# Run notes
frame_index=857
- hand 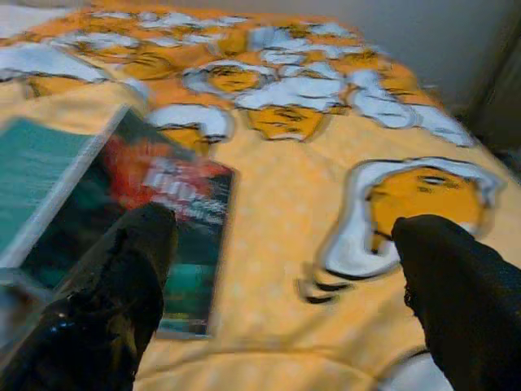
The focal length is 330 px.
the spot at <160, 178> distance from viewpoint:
325 mm
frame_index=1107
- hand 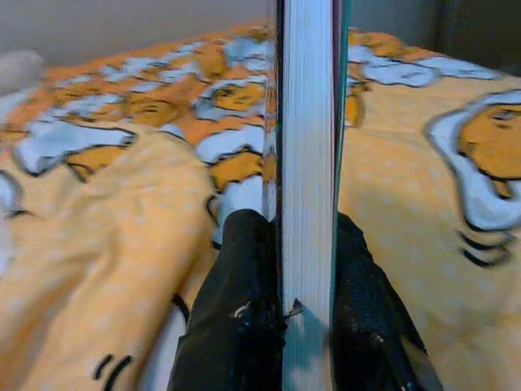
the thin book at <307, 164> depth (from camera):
66 mm
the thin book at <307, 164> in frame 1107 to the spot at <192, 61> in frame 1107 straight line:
938 mm
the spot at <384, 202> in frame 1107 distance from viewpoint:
326 mm
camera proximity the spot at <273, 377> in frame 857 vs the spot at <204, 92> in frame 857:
the spot at <273, 377> in frame 857
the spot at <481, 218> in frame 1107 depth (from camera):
292 mm
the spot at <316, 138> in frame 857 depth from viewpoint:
452 mm
